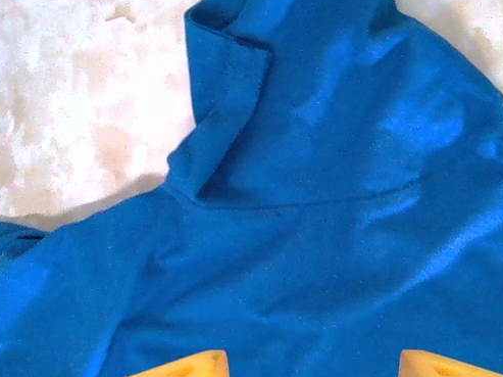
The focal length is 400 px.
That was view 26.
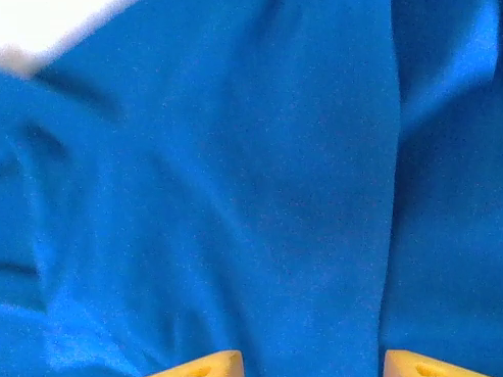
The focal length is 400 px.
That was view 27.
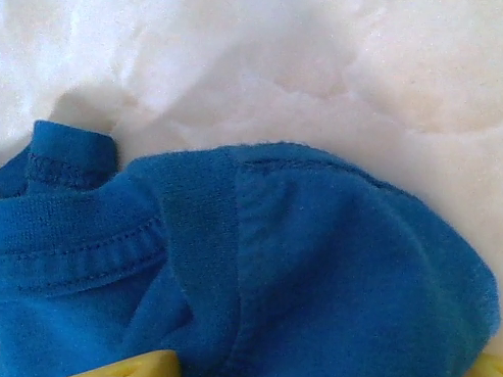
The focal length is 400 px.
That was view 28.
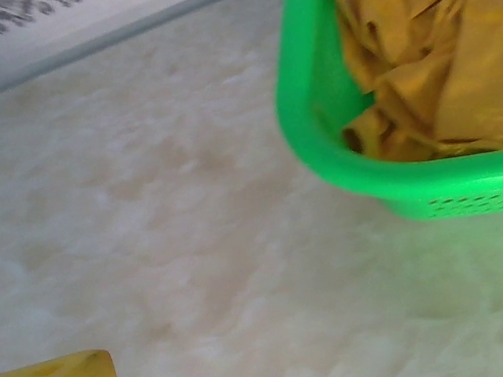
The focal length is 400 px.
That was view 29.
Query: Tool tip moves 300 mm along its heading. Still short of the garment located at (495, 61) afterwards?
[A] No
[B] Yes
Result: [A] No
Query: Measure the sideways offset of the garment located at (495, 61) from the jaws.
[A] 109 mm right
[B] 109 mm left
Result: [A] 109 mm right
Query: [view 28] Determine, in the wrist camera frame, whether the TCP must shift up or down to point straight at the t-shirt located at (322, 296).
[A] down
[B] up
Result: [B] up
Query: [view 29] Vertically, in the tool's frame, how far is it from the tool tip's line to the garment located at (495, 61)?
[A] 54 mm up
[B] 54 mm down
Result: [A] 54 mm up
